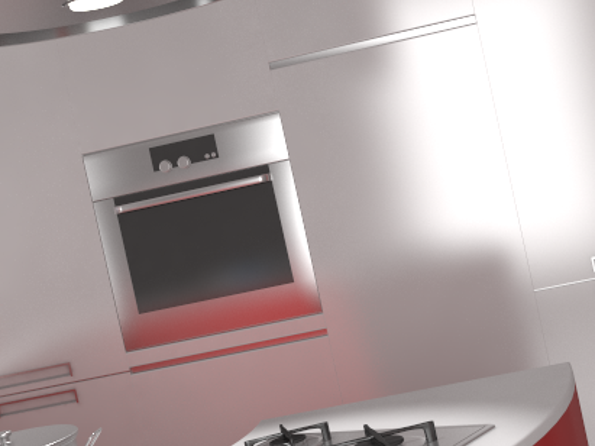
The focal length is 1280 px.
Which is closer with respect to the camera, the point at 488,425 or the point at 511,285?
the point at 488,425

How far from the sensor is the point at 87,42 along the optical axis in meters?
3.74

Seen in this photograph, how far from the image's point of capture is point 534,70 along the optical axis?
11.8 ft

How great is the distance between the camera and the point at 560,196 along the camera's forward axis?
361 cm

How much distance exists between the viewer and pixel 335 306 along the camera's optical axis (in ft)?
12.2

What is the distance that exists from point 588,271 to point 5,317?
171 centimetres

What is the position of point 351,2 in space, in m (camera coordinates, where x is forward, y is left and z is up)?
(3.64, -0.15, 0.63)

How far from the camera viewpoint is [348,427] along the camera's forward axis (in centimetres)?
229

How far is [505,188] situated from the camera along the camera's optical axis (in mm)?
3631

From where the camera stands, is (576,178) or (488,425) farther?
(576,178)

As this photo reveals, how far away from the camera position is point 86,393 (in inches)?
150

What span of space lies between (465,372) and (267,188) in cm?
77

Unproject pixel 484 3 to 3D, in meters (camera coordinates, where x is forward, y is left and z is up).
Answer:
(3.60, -0.52, 0.62)

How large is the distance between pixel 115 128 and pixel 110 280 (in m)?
0.45

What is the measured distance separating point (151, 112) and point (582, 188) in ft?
4.11

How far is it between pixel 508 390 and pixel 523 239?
1.37 metres

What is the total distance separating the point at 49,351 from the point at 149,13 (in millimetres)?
1865

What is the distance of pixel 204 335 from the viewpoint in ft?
12.4

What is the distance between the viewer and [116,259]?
378 centimetres

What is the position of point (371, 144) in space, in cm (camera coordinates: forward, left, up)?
(367, -21, 23)
